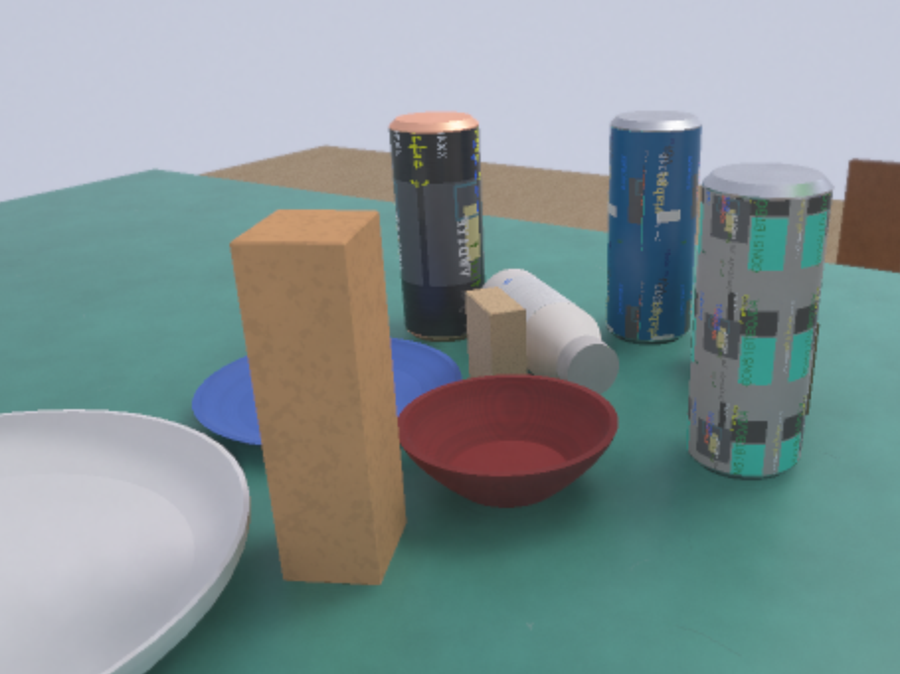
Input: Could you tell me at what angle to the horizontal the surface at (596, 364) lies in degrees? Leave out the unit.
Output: 90
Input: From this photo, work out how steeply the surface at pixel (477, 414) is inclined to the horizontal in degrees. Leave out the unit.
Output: 50
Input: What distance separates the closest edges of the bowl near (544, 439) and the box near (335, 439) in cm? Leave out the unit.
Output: 0.7
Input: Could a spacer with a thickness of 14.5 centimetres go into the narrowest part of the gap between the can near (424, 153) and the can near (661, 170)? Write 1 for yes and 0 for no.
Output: 0
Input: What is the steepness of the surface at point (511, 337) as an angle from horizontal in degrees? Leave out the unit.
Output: 90
